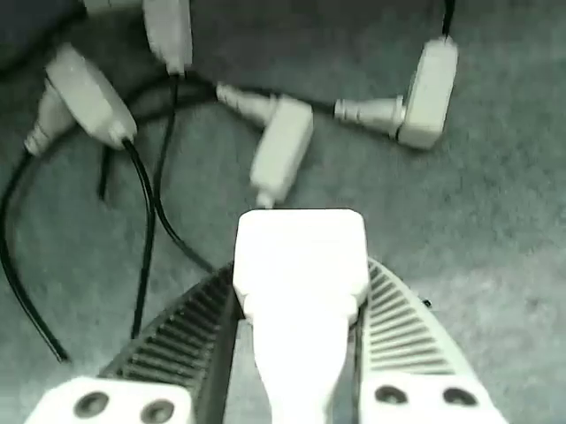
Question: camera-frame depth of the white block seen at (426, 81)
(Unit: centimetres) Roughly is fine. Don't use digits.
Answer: Twenty-two centimetres.

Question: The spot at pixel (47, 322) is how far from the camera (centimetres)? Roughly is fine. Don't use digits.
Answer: Twenty-four centimetres.

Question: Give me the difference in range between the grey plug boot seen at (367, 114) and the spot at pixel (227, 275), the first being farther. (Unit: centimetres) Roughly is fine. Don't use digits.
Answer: Eleven centimetres.

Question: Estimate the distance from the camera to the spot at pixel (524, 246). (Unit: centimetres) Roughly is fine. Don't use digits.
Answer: Twenty-four centimetres.

